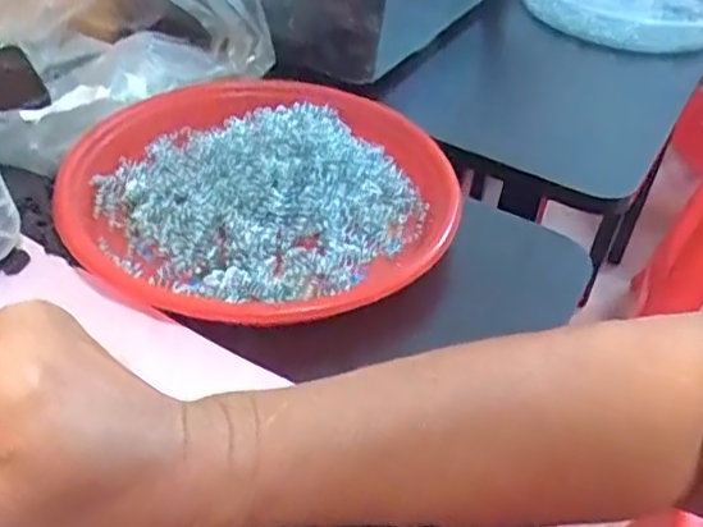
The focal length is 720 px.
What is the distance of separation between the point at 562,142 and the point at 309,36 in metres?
0.532

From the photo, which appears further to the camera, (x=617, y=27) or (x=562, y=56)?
(x=562, y=56)

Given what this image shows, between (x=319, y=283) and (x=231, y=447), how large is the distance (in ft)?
0.571

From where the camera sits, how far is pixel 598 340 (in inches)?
11.78

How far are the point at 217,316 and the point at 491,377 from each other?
145mm

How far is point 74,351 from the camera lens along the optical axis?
22.4 cm

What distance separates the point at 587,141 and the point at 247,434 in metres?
0.880

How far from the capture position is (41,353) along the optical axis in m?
0.211

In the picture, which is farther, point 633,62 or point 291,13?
point 633,62

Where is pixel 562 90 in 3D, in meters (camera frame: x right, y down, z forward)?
(0.257, -0.211, 0.879)

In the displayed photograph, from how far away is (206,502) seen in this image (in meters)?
0.238

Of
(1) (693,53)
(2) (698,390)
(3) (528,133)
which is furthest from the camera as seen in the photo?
(3) (528,133)

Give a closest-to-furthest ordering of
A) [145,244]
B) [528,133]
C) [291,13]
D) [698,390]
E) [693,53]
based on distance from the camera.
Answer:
[698,390] → [145,244] → [291,13] → [693,53] → [528,133]

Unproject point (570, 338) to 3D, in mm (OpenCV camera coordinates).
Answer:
(91, 31, 300)

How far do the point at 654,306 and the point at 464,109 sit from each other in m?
0.734

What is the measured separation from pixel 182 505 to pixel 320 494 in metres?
0.048

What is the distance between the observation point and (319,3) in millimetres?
616

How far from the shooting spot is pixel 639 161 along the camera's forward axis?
3.499 feet

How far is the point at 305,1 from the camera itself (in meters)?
0.621

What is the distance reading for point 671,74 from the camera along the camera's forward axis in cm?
76.5

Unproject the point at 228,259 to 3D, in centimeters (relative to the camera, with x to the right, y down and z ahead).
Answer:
(-7.0, -0.3, 41.2)

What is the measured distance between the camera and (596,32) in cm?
68.0

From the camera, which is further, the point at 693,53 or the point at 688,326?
the point at 693,53
